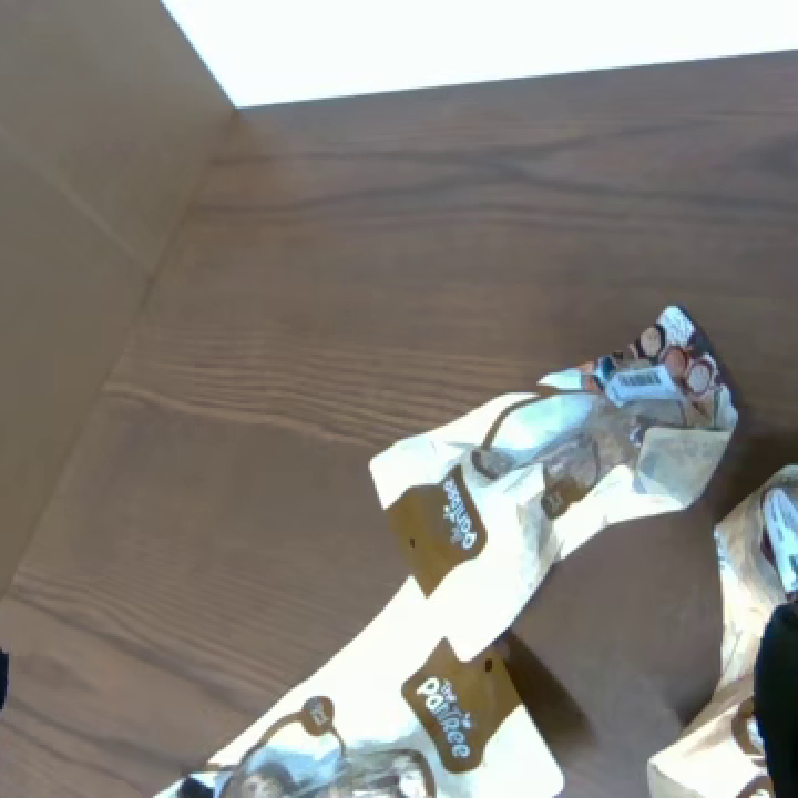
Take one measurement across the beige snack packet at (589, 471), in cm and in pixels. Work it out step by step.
Physical size ~ 20.5 cm
Opposite edges: (410, 562), (729, 402)
Size in pixels = sqrt((729 - 410)**2 + (562 - 402)**2) = 357 px
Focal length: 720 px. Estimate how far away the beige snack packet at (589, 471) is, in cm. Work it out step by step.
Distance = focal length * physical size / size in pixels = 720 * 20.5 / 357 = 41.3 cm
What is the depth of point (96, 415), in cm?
66.2
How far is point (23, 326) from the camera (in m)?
0.604
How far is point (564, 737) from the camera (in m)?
0.387
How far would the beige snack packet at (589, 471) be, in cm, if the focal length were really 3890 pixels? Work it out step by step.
Distance = focal length * physical size / size in pixels = 3890 * 20.5 / 357 = 223.4 cm
